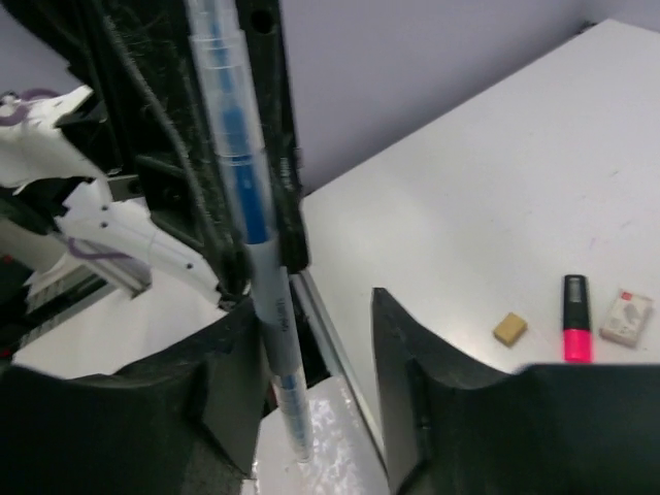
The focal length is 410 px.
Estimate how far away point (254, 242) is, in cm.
9.9
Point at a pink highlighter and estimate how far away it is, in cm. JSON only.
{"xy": [575, 291], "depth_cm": 44.7}
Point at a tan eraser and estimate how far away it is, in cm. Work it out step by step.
Position in the image: (512, 327)
Edges: (500, 341), (521, 317)
Apparent size = √((521 - 500)² + (341 - 317)²) = 32 px
Real size ≈ 3.5 cm
Distance from the camera = focal length · real size / apparent size = 410 · 3.5 / 32 = 44.8 cm
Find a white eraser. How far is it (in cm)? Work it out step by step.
Position in the image: (624, 324)
Edges: (616, 342), (636, 295)
Apparent size = √((636 - 616)² + (342 - 295)²) = 51 px
Real size ≈ 5.5 cm
Distance from the camera = focal length · real size / apparent size = 410 · 5.5 / 51 = 44.2 cm
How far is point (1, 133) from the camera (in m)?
0.33
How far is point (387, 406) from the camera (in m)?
0.09
